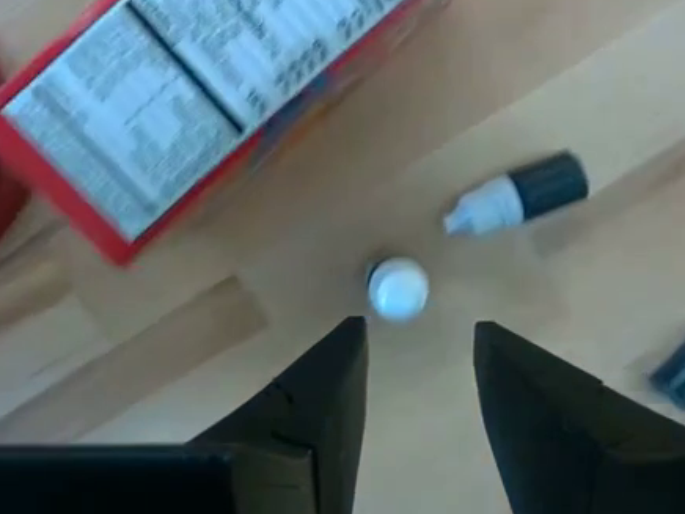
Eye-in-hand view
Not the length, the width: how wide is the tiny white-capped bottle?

The width of the tiny white-capped bottle is 0.019 metres.

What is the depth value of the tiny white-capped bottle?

The scene depth at the tiny white-capped bottle is 0.154 metres.

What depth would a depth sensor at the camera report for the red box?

Looking through the camera, the red box is about 0.101 metres away.

